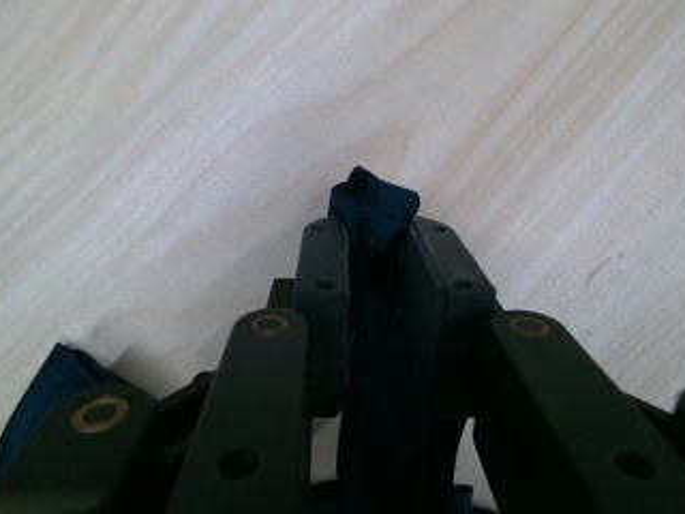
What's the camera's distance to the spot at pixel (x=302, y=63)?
11.8 cm
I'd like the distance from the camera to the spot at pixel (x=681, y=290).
11.5 cm
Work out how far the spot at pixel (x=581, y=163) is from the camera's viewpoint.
11.6 cm
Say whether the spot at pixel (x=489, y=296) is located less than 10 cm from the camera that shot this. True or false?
true
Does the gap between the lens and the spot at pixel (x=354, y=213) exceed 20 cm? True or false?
false
